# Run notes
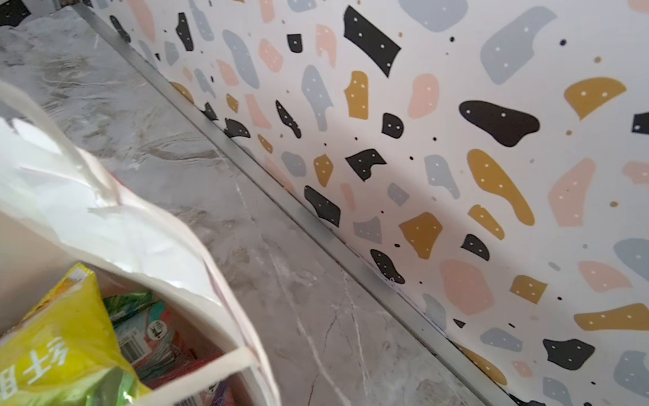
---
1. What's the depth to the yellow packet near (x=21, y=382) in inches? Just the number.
4.7
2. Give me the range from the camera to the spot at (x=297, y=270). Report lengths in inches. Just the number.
15.9
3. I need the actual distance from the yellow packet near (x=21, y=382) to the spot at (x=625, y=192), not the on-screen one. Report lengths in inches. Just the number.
12.5
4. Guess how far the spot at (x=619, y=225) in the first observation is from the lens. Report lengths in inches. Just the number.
10.0
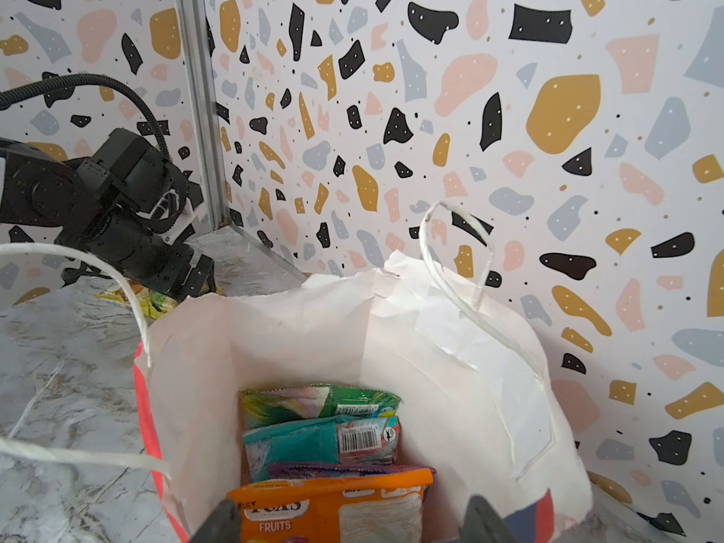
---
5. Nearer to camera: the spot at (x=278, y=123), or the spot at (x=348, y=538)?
spot at (x=348, y=538)
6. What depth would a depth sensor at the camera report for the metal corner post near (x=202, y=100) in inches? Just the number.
27.1
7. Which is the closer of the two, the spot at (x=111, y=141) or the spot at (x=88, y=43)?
spot at (x=111, y=141)
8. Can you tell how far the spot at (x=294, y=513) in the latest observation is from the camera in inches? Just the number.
9.6
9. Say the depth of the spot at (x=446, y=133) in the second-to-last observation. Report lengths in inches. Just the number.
11.9
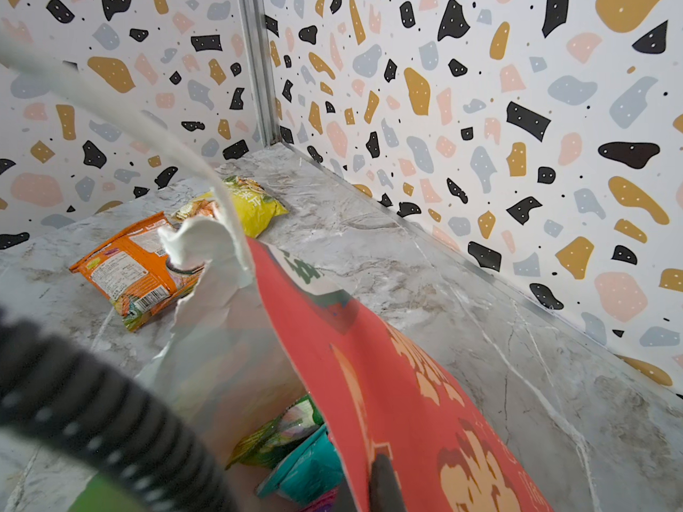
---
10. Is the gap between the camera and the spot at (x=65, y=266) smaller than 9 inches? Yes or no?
no
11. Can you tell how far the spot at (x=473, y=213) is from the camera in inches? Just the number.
20.5
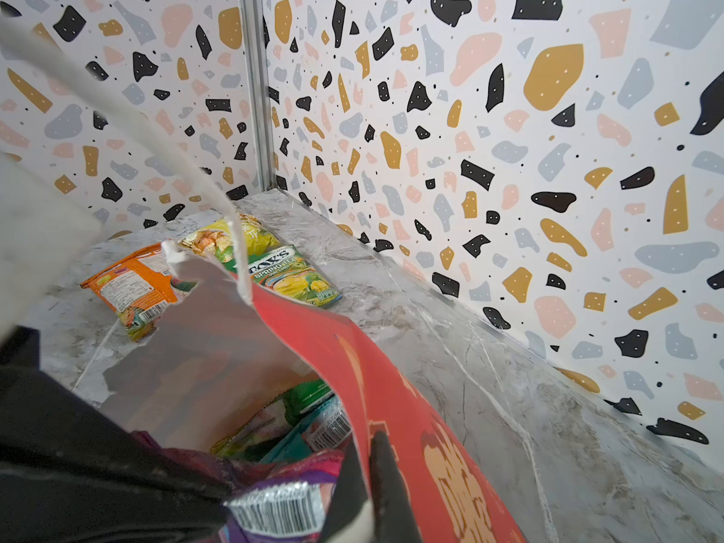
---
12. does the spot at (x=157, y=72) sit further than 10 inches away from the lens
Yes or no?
yes
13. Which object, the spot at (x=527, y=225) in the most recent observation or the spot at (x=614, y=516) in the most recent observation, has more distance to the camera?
spot at (x=527, y=225) in the most recent observation
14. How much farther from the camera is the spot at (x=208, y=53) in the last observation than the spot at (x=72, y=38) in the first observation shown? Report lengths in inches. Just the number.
3.6
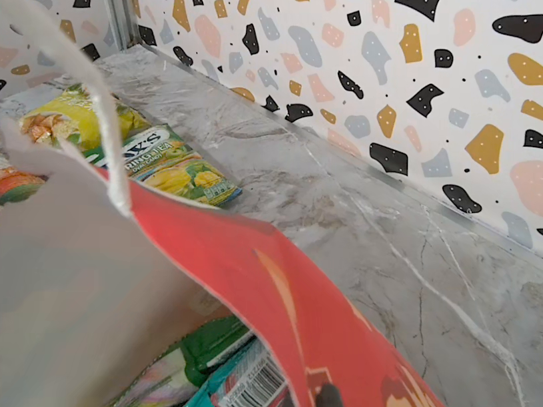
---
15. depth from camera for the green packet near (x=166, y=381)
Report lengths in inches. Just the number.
10.6
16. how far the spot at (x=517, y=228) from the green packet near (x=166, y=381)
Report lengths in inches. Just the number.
16.0
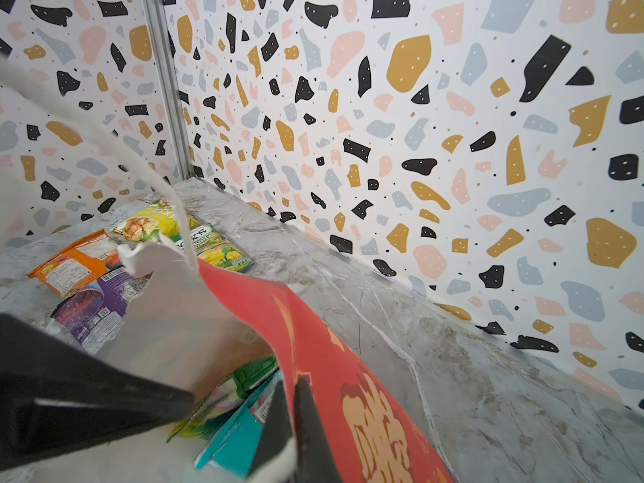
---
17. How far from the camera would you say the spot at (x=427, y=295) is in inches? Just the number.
21.0
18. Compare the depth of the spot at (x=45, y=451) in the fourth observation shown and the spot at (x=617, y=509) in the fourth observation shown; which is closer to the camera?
spot at (x=45, y=451) in the fourth observation shown
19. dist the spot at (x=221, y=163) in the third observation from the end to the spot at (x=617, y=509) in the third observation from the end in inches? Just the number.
33.5
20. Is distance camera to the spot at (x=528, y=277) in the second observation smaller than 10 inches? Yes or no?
no
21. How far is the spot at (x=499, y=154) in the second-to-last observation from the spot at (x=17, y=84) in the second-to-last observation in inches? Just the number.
27.8
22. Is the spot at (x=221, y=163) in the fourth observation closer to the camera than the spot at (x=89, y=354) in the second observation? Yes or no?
no
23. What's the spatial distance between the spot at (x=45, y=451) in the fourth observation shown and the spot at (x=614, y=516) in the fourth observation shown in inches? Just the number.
18.0
